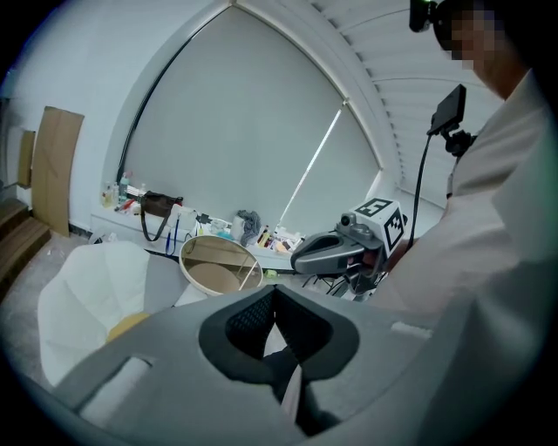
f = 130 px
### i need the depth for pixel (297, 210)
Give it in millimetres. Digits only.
1762

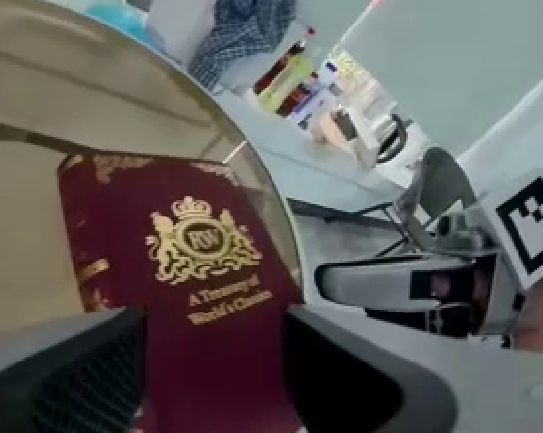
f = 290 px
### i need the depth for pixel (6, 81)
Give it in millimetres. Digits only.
401

